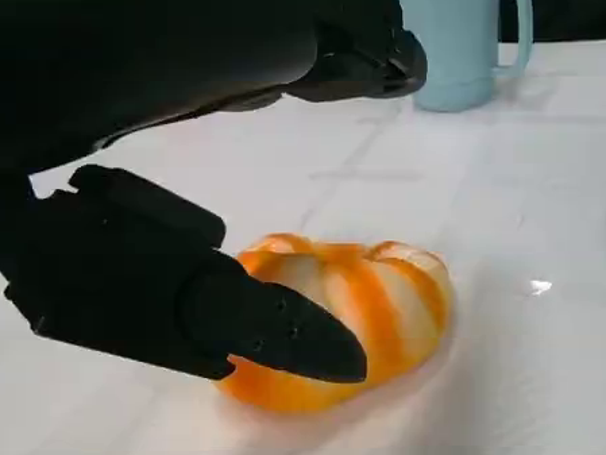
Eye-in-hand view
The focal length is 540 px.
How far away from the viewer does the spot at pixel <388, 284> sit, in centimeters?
Approx. 20.2 cm.

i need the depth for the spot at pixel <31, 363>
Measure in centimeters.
Approx. 27.3 cm.

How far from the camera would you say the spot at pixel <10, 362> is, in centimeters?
Approx. 27.8 cm.

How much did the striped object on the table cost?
Can't tell from the photo.

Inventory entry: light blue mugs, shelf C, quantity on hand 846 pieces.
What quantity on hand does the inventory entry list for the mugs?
846 pieces

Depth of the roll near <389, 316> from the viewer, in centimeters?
Approx. 19.8 cm.

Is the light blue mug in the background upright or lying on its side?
The mug is upright.

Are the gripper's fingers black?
Yes, the gripper's fingers are black.

